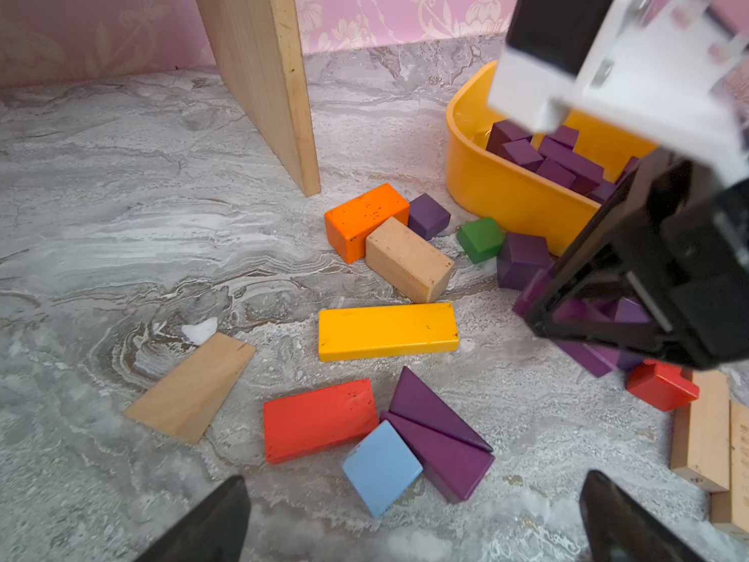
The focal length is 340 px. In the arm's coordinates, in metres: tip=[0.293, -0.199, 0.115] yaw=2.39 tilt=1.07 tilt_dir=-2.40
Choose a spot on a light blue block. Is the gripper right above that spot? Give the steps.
Light blue block: at (381, 468)
Where the gripper would land: (394, 509)
Error right in the image ≈ -0.007 m
Error up in the image ≈ 0.017 m
Image right, in the arm's axes = (cos(yaw), sin(yaw)) = (cos(2.39), sin(2.39)) = (-0.731, 0.683)
Image up, in the arm's axes = (-sin(yaw), cos(yaw)) = (-0.683, -0.731)
Move = error right · image right + error up · image up = -0.007 · (-0.731, 0.683) + 0.017 · (-0.683, -0.731) = (-0.006, -0.017) m
New position = tip + move = (0.293, -0.199) + (-0.006, -0.017) = (0.287, -0.216) m
Length of the move = √((-0.006)² + (-0.017)²) = 0.018 m
Lined up (within 0.02 m)? 0.018 < 0.02, so yes
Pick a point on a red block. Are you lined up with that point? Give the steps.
Red block: at (319, 418)
Where the gripper would land: (394, 509)
Error right in the image ≈ -0.042 m
Error up in the image ≈ 0.042 m
Image right, in the arm's axes = (cos(yaw), sin(yaw)) = (cos(2.39), sin(2.39)) = (-0.731, 0.683)
Image up, in the arm's axes = (-sin(yaw), cos(yaw)) = (-0.683, -0.731)
Move = error right · image right + error up · image up = -0.042 · (-0.731, 0.683) + 0.042 · (-0.683, -0.731) = (0.002, -0.059) m
New position = tip + move = (0.293, -0.199) + (0.002, -0.059) = (0.295, -0.258) m
Length of the move = √(0.002² + (-0.059)²) = 0.059 m
Lined up (within 0.02 m)? 0.059 ≥ 0.02, so no
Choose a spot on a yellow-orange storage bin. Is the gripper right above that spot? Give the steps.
Yellow-orange storage bin: at (502, 194)
Where the gripper would land: (394, 509)
Error right in the image ≈ 0.076 m
Error up in the image ≈ 0.197 m
Image right, in the arm's axes = (cos(yaw), sin(yaw)) = (cos(2.39), sin(2.39)) = (-0.731, 0.683)
Image up, in the arm's axes = (-sin(yaw), cos(yaw)) = (-0.683, -0.731)
Move = error right · image right + error up · image up = 0.076 · (-0.731, 0.683) + 0.197 · (-0.683, -0.731) = (-0.190, -0.092) m
New position = tip + move = (0.293, -0.199) + (-0.190, -0.092) = (0.103, -0.291) m
Length of the move = √((-0.190)² + (-0.092)²) = 0.211 m
Lined up (within 0.02 m)? 0.211 ≥ 0.02, so no
